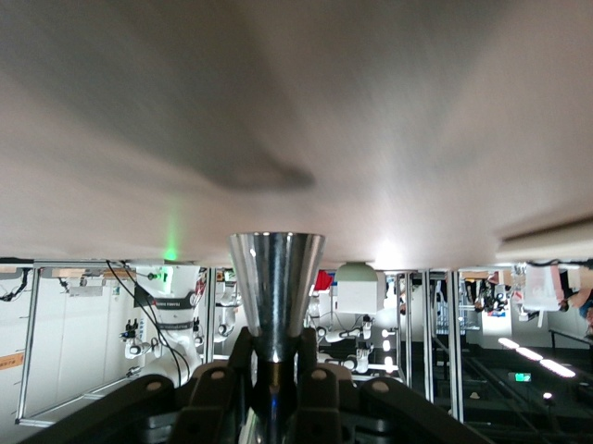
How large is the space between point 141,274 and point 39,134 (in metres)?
1.14

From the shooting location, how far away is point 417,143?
0.10 meters

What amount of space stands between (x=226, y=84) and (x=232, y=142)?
3.1 centimetres

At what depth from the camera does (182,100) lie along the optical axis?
75 millimetres

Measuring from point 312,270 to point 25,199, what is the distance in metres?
0.15

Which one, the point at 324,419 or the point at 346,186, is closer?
the point at 324,419

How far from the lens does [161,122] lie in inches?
3.39

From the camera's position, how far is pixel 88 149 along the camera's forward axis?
4.15 inches

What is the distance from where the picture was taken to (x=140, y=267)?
1.13 m

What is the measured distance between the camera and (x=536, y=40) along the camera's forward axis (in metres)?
0.06

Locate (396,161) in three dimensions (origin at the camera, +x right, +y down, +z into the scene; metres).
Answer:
(0.031, -0.020, 0.114)

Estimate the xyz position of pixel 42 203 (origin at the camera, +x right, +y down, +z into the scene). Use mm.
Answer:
(-136, -12, 189)

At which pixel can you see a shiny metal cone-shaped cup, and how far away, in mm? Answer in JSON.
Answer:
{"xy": [277, 291], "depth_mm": 131}

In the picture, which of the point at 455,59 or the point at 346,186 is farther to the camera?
the point at 346,186

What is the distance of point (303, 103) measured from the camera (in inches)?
2.98

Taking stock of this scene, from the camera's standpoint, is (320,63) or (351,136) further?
(351,136)

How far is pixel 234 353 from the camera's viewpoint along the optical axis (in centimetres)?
13.5

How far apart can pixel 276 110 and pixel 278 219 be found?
159 millimetres
